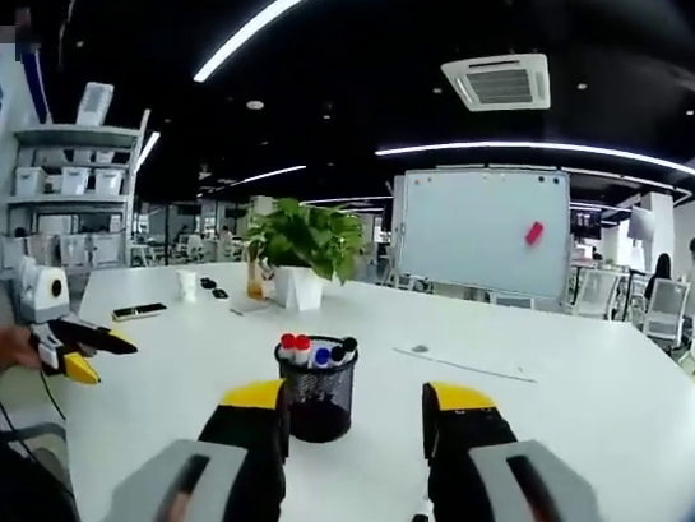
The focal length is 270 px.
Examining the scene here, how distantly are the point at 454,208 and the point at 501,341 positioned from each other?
88.5cm

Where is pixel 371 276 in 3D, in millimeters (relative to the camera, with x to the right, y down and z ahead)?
(438, 275, 4815)

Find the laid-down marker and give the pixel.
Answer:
(420, 521)

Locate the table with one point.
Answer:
(582, 398)

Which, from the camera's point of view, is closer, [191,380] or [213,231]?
[191,380]

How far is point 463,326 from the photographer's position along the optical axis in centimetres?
67.3

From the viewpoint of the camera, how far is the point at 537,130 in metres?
2.604

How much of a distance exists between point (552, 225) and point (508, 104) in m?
1.938

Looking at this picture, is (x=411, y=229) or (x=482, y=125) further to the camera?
(x=482, y=125)

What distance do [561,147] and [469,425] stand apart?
440.3cm

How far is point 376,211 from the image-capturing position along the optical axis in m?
5.421

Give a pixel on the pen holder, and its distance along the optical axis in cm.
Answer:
(320,398), 23.9 cm

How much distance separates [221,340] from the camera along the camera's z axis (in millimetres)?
497

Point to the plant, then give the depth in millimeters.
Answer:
[296,248], 695 millimeters

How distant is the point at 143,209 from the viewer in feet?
13.293

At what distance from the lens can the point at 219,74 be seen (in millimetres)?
2168

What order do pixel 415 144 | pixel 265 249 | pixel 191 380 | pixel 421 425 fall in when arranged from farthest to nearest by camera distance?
pixel 415 144 > pixel 265 249 > pixel 191 380 > pixel 421 425

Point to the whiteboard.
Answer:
(482, 248)

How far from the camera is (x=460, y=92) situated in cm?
207.6

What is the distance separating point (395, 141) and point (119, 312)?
416.5 centimetres

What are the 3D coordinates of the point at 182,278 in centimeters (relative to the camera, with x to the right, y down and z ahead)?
(-50.9, 5.4, 71.8)

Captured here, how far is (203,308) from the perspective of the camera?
0.701 m
